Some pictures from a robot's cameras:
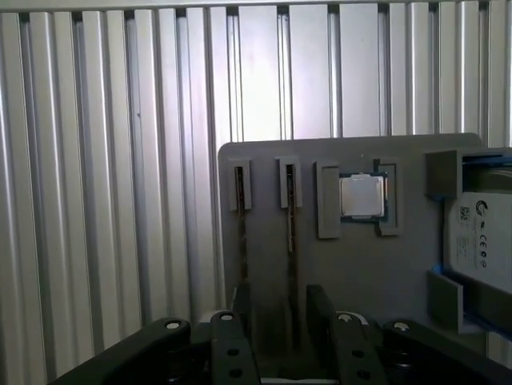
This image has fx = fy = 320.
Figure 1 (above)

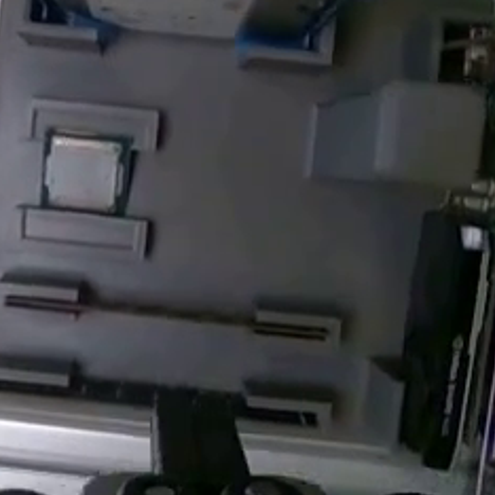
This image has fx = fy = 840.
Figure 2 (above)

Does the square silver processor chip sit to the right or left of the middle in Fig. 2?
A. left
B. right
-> A
